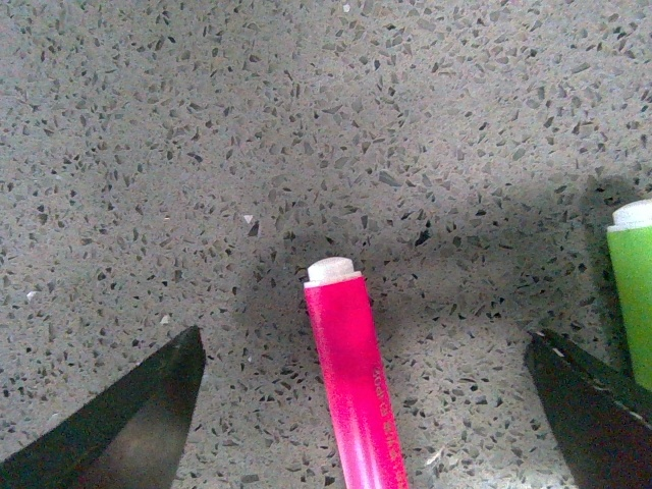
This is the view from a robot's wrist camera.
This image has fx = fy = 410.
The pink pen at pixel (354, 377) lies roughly one centimetre from the fingertips.
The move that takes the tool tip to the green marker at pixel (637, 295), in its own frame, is six centimetres to the right, one centimetre up and zero centimetres back.
